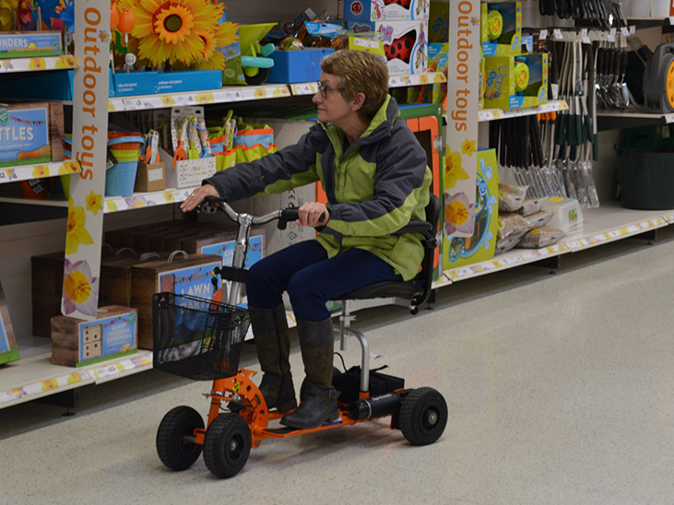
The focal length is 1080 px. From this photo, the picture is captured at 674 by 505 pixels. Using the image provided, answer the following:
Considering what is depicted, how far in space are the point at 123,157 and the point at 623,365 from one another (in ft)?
7.18

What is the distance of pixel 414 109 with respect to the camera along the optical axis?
5124 mm

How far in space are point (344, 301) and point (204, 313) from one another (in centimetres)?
63

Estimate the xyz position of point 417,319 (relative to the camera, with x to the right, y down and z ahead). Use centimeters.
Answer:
(39, 33, 529)

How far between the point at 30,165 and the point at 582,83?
13.8 feet

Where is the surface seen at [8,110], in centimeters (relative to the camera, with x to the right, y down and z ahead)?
(-109, -47, 360)

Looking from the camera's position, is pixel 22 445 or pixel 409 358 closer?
pixel 22 445

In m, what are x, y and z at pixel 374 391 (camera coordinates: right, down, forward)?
(0.13, 0.46, 3.61)

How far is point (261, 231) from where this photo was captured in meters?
4.72

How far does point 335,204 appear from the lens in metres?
3.40

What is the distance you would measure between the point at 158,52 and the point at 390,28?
4.57 feet

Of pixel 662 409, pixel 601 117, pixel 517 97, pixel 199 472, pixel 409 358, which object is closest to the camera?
pixel 199 472

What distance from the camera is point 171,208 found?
5.03 meters

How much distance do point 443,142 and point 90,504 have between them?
3.42 metres

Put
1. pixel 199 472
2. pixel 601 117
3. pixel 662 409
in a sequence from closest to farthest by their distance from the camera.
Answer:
pixel 199 472 < pixel 662 409 < pixel 601 117

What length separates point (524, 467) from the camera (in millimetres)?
3355

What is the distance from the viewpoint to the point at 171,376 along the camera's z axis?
4381 millimetres

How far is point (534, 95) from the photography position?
5.95 metres

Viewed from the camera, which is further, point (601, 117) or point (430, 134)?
point (601, 117)

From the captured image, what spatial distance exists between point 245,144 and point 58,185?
0.89 meters

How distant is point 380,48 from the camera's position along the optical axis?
4839 millimetres

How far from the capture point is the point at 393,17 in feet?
16.5

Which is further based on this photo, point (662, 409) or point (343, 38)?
point (343, 38)
